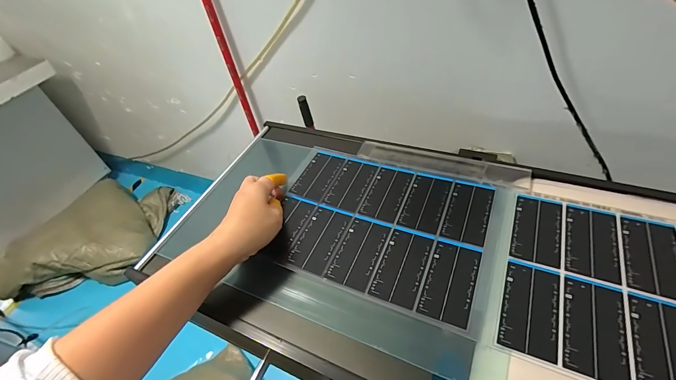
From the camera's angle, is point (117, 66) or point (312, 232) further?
point (117, 66)

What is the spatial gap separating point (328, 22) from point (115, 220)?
4.562ft

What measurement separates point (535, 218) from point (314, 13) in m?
0.629

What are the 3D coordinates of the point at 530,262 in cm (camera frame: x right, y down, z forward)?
(19.9, 7.5, 34.7)

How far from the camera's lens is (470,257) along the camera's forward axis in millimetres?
358

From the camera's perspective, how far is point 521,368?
0.284 meters

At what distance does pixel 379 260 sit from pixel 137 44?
154.6cm

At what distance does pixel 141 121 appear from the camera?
1.539 m

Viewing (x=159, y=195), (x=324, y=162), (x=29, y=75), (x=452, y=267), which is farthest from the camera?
(x=159, y=195)

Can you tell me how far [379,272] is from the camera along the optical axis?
36.2cm

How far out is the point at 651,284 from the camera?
31.5 centimetres

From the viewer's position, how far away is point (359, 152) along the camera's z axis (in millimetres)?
513

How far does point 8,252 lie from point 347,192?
186.2cm

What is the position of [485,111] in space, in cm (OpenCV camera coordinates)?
(36.2, -19.2, 82.1)

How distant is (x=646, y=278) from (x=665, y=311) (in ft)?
0.106

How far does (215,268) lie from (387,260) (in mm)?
181

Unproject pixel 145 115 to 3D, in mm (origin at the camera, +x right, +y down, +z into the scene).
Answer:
(-876, -338, 1525)

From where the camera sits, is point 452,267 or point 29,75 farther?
point 29,75

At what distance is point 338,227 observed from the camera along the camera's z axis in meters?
0.410

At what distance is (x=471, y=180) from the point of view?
43.4cm

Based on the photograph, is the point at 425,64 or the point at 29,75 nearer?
the point at 425,64

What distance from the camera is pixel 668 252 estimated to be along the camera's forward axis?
335mm

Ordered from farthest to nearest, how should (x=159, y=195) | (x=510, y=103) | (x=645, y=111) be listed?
(x=159, y=195) → (x=510, y=103) → (x=645, y=111)
